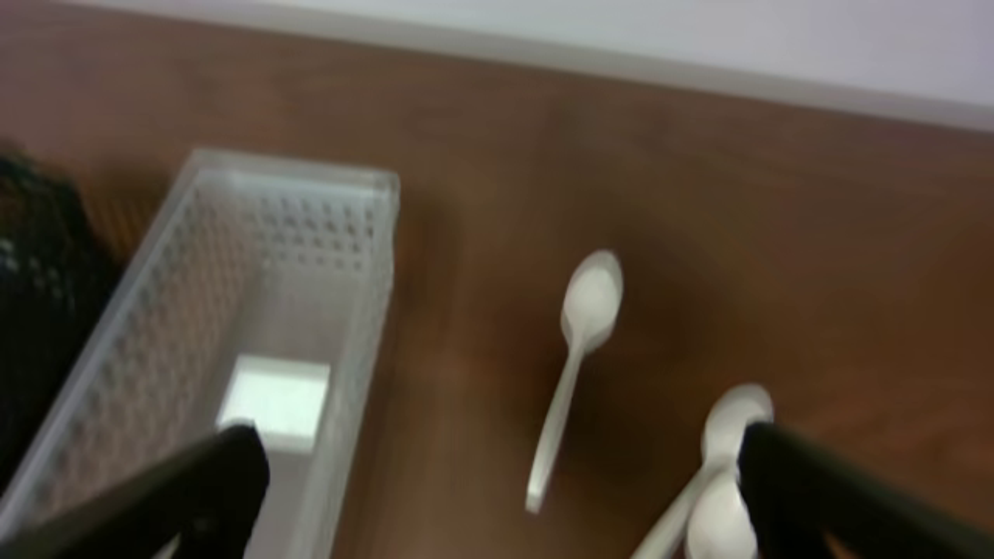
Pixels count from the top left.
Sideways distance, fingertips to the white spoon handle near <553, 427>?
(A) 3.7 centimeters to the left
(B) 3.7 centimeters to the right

B

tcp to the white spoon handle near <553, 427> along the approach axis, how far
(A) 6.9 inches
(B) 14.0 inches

A

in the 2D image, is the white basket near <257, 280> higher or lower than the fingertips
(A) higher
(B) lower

A

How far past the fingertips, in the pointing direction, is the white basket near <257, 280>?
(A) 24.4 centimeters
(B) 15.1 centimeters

A

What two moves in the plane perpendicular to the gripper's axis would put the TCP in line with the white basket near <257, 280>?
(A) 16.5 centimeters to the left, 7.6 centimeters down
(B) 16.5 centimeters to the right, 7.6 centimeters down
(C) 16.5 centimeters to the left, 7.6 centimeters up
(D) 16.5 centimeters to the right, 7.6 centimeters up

A

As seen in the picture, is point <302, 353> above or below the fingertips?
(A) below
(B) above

B

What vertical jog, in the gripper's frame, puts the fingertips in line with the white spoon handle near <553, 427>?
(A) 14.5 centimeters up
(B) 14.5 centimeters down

B

